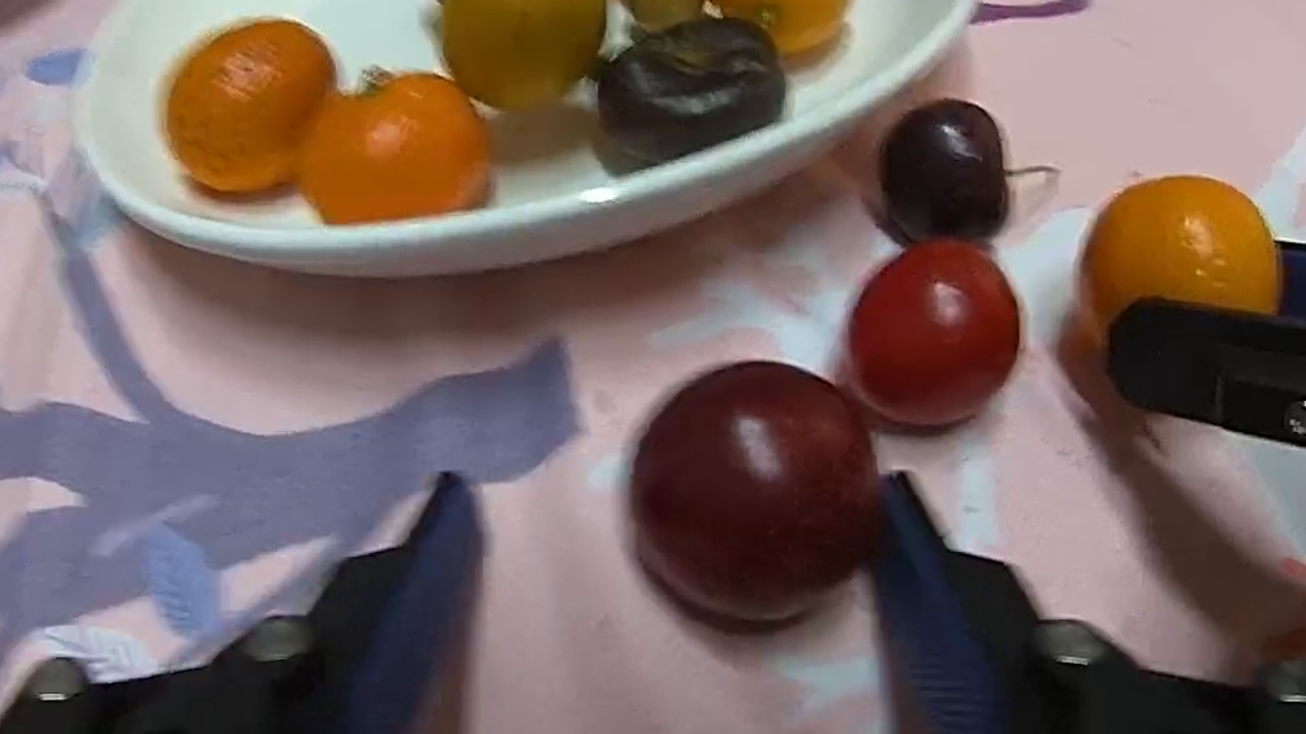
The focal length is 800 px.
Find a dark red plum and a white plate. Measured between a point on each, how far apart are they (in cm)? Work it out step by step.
Dark red plum: pixel (757, 489), depth ~ 9.8 cm
White plate: pixel (932, 27), depth ~ 16.0 cm
Gap in the image plane ~ 9.3 cm
Depth gap = 16.0 - 9.8 = 6.2 cm
Straight-line distance = sqrt(gap in the image plane**2 + depth gap**2) = sqrt(9.3**2 + 6.2**2) = 11.2 cm
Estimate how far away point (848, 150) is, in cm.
18.1
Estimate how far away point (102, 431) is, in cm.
14.2
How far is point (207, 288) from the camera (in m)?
0.165
